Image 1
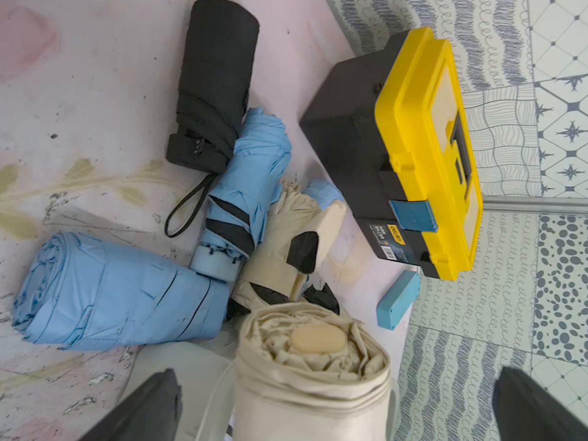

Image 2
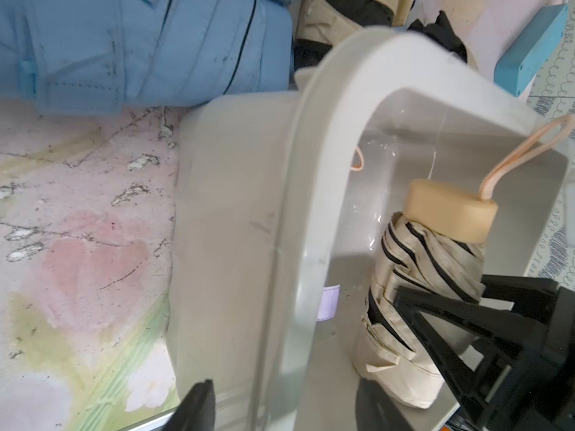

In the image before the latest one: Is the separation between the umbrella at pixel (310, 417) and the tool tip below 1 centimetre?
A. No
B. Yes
A
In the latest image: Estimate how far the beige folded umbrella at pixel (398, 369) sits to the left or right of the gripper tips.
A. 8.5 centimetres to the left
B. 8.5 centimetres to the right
B
